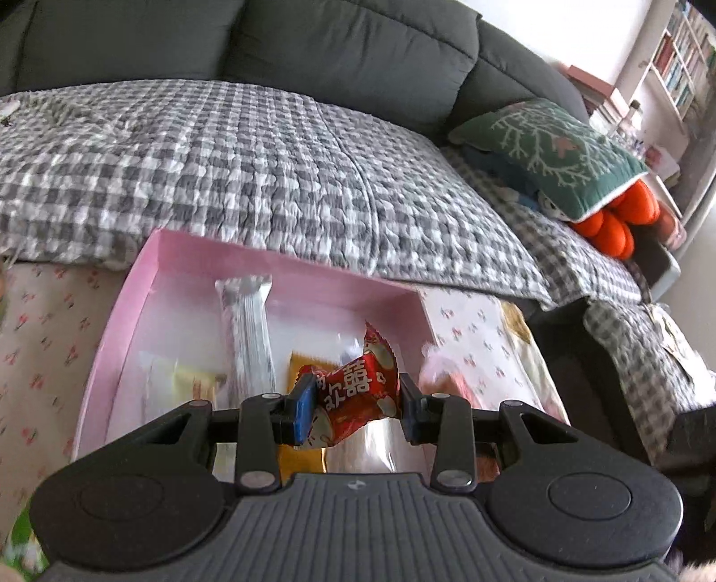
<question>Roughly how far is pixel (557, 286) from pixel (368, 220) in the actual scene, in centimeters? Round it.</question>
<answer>They're about 37cm apart.</answer>
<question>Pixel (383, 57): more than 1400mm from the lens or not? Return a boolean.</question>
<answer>false</answer>
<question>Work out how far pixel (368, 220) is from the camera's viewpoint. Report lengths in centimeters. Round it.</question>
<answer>35cm or so.</answer>
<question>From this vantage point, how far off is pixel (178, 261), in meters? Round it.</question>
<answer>Looks like 0.26m.</answer>
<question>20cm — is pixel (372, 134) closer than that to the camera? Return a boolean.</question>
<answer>false</answer>
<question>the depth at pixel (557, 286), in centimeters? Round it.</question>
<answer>Roughly 50cm from the viewpoint.</answer>
